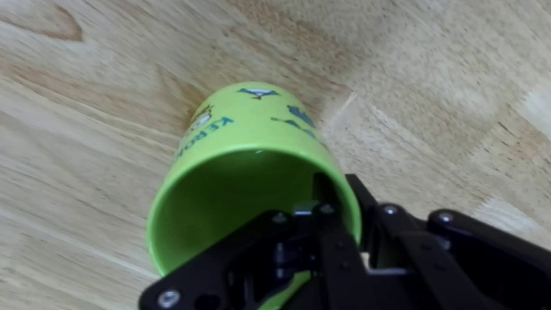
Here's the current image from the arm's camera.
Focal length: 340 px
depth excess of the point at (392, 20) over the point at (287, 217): 3.0 inches
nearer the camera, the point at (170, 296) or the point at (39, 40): the point at (170, 296)
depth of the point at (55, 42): 7.3 inches
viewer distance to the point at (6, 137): 8.1 inches
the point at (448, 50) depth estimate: 8.1 inches
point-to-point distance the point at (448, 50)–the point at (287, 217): 6.2 inches
